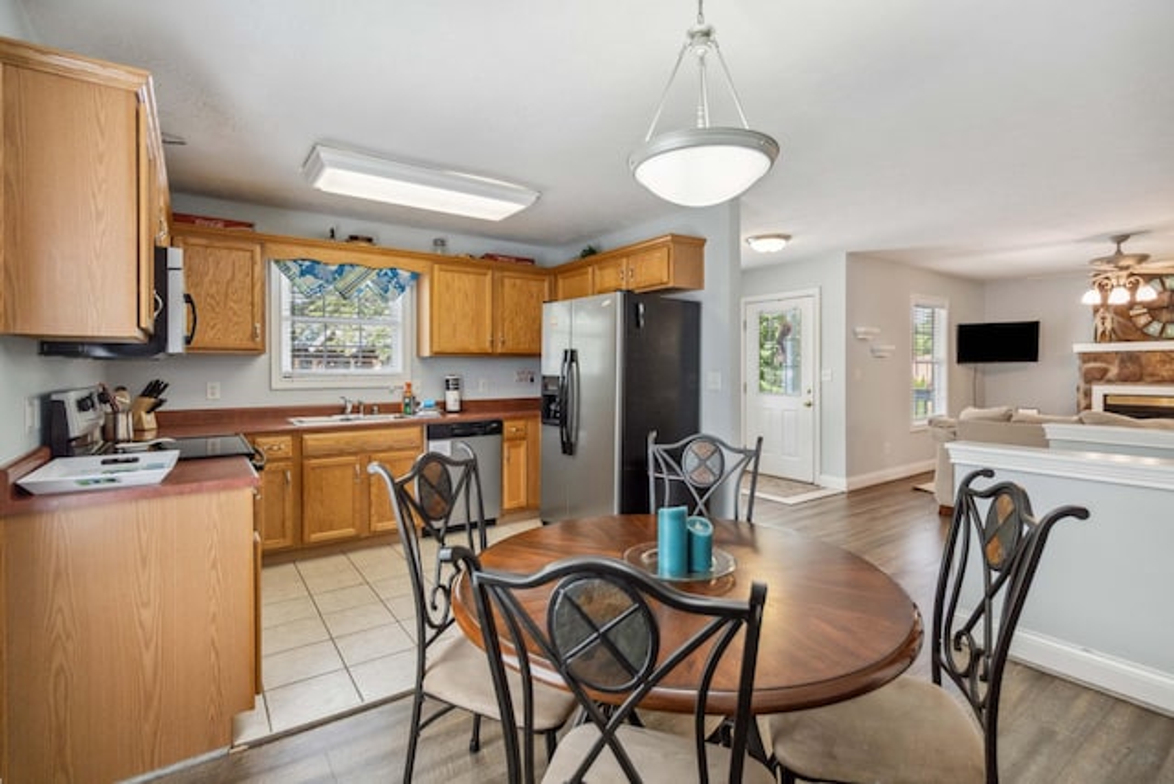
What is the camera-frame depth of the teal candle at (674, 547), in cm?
146.6
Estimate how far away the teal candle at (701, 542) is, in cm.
147.8
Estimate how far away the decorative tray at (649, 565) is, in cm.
157.8
